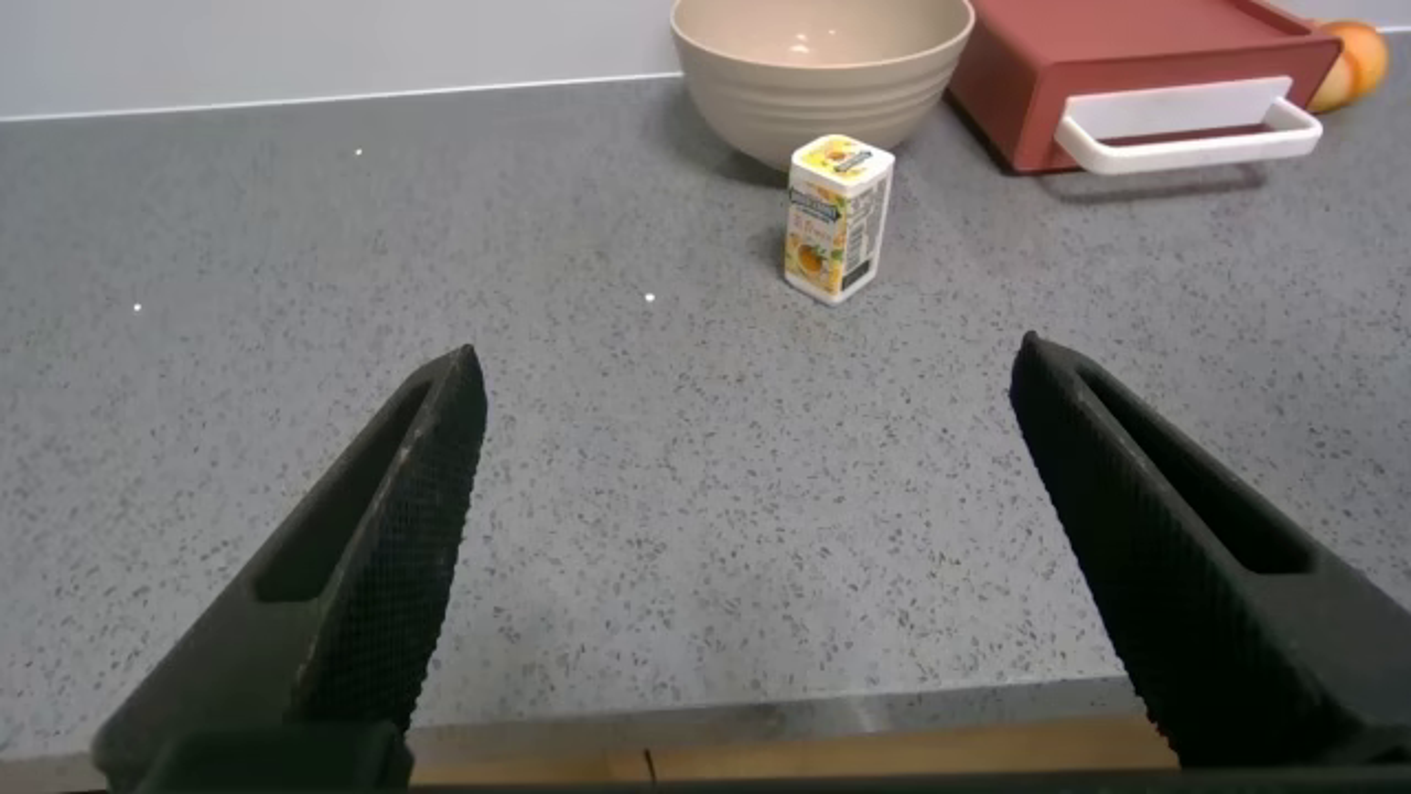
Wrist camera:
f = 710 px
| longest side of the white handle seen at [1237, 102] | 0.155 metres |
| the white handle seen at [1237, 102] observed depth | 0.462 metres |
